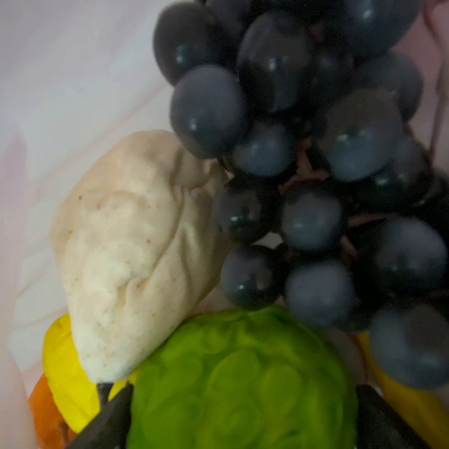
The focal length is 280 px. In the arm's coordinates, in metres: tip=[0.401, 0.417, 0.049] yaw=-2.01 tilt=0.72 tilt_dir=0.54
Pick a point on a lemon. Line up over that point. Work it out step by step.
Lemon: pixel (64, 375)
Where the gripper would land: (248, 398)
Gap right in the image ≈ -0.081 m
Gap up in the image ≈ -0.009 m (measured parallel to the ground, though from here the point appears above the landing spot)
Image right, in the arm's axes = (cos(yaw), sin(yaw)) = (cos(-2.01), sin(-2.01)) = (-0.425, -0.905)
Image up, in the arm's axes = (-sin(yaw), cos(yaw)) = (0.905, -0.425)
Move = gap right × image right + gap up × image up = -0.081 × (-0.425, -0.905) + (-0.009) × (0.905, -0.425) = (0.026, 0.077) m
New position = tip + move = (0.401, 0.417) + (0.026, 0.077) = (0.427, 0.494) m
Length of the move = √(0.026² + 0.077²) = 0.081 m
Lined up to begin with (within 0.02 m)? 0.081 ≥ 0.02, so no
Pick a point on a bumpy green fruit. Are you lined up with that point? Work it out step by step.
Bumpy green fruit: pixel (234, 357)
Where the gripper would land: (248, 398)
Gap right in the image ≈ 0.006 m (measured parallel to the ground, though from here the point appears left of the landing spot)
Gap up in the image ≈ 0.020 m
Image right, in the arm's axes = (cos(yaw), sin(yaw)) = (cos(-2.01), sin(-2.01)) = (-0.425, -0.905)
Image up, in the arm's axes = (-sin(yaw), cos(yaw)) = (0.905, -0.425)
Move = gap right × image right + gap up × image up = 0.006 × (-0.425, -0.905) + 0.020 × (0.905, -0.425) = (0.016, -0.014) m
New position = tip + move = (0.401, 0.417) + (0.016, -0.014) = (0.417, 0.403) m
Length of the move = √(0.016² + (-0.014)²) = 0.021 m
Lined up (within 0.02 m)? 0.021 ≥ 0.02, so no
